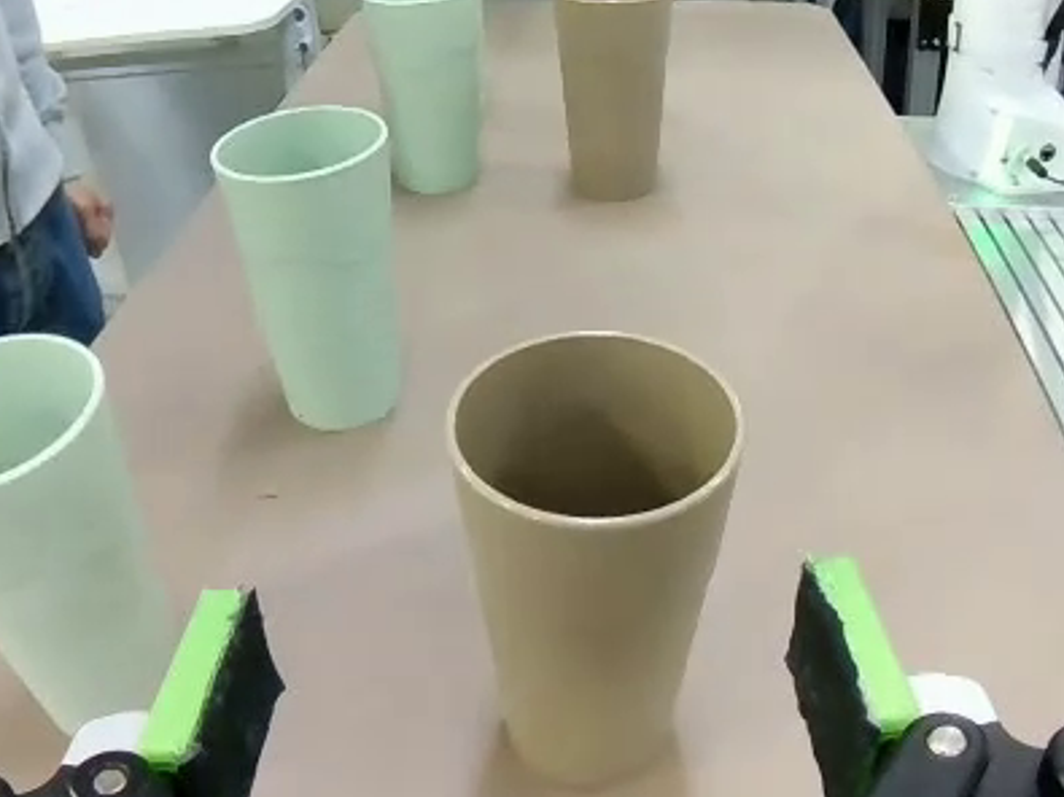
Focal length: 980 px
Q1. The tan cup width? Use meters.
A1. 0.075 metres

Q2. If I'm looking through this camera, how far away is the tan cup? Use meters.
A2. 0.248 metres

